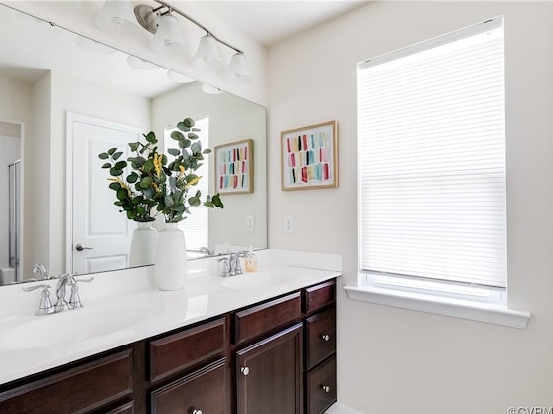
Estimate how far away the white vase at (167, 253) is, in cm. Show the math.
Edges: (170, 223), (170, 290)
True size ≈ 30.2 cm
Size in the image = 290 - 223 = 67 px
Focal length ≈ 320 px
Distance = focal length × true size / size in the image = 320 × 30.2 / 67 = 144.2 cm
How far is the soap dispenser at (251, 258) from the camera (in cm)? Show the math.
Edges: (249, 245), (253, 272)
True size ≈ 16.1 cm
Size in the image = √((253 - 249)² + (272 - 245)²) = 27 px
Distance = focal length × true size / size in the image = 320 × 16.1 / 27 = 190.8 cm
